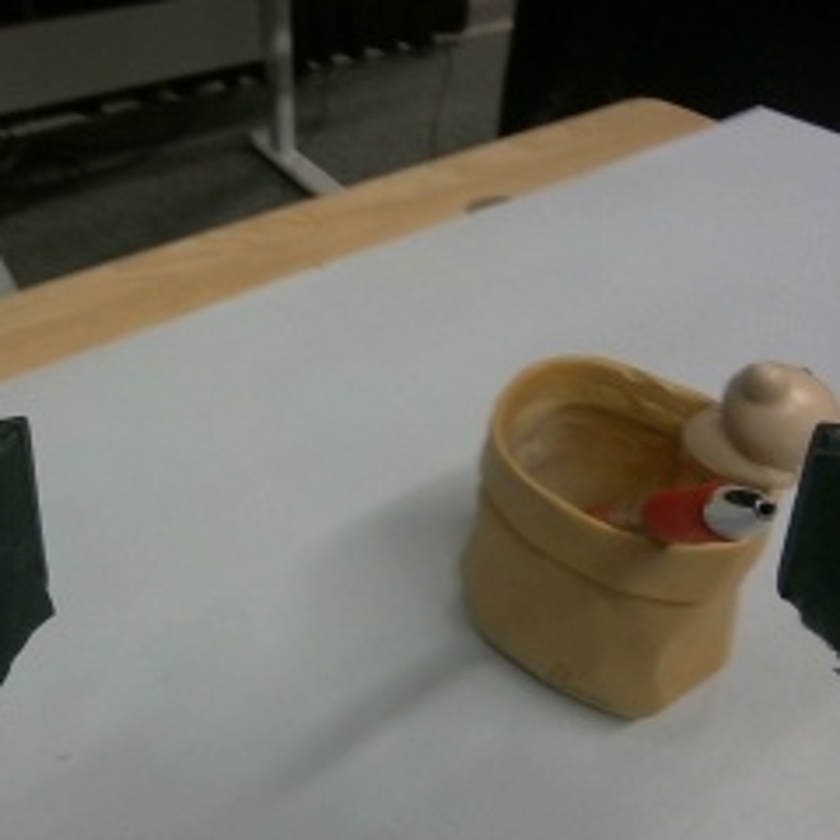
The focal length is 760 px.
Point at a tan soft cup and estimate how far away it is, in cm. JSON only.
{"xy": [600, 603], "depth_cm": 19.6}
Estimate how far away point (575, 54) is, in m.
1.207
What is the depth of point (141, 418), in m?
0.321
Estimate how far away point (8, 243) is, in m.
1.596
